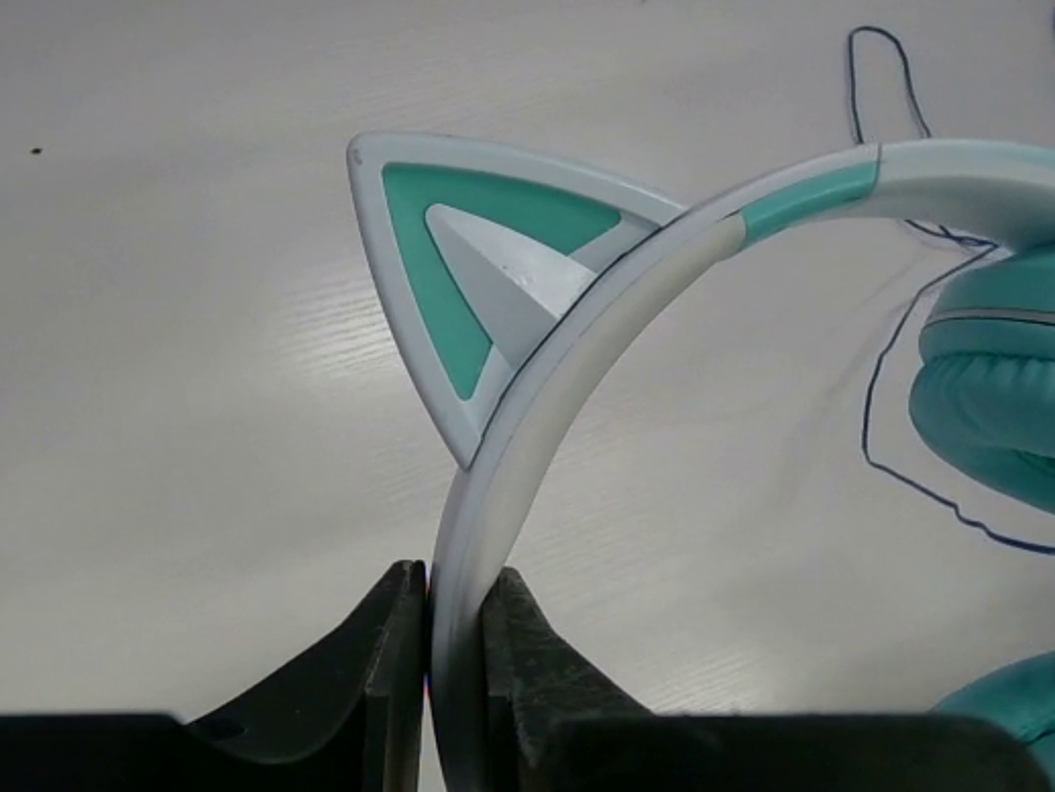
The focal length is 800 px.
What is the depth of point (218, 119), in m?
0.417
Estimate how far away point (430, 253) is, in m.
0.120
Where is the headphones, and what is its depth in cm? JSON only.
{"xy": [524, 265], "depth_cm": 12.1}
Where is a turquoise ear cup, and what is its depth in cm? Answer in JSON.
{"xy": [1021, 393], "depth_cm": 13.2}
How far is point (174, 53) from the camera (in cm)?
41.3
